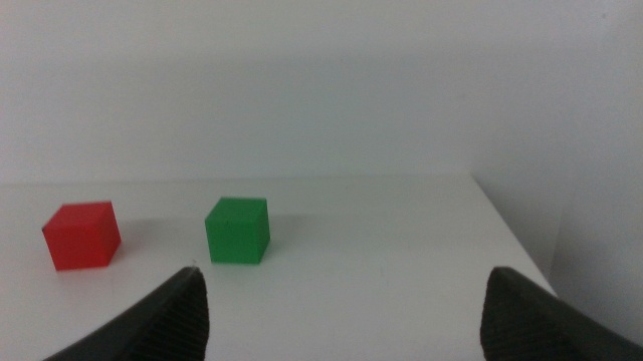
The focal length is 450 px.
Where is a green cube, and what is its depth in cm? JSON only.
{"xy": [238, 230], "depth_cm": 44.7}
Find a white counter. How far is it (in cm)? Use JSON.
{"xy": [382, 252], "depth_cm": 47.3}
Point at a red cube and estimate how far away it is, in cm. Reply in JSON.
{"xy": [81, 236], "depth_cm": 45.0}
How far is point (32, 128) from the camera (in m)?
0.613
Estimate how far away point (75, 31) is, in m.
0.556
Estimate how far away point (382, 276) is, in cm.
43.5
